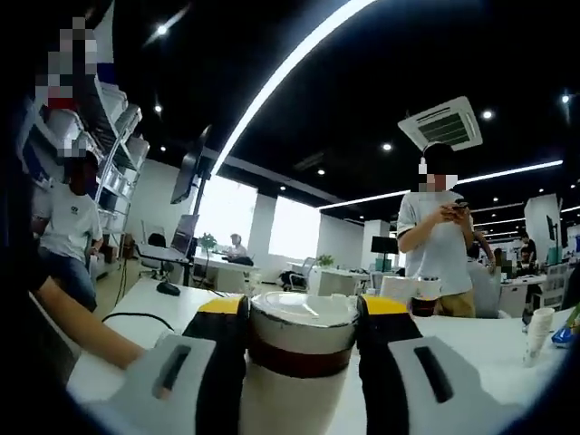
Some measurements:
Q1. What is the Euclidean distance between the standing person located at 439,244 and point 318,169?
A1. About 348cm

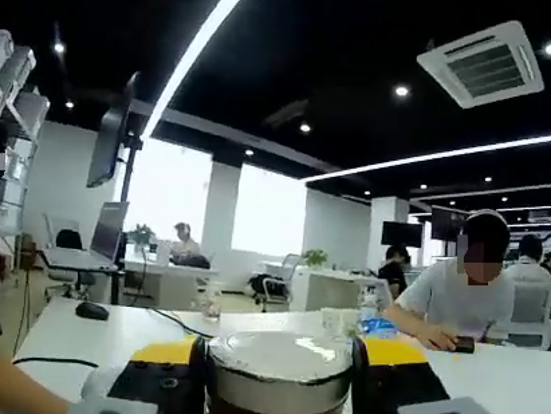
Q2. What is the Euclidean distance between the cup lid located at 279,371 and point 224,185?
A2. About 501cm

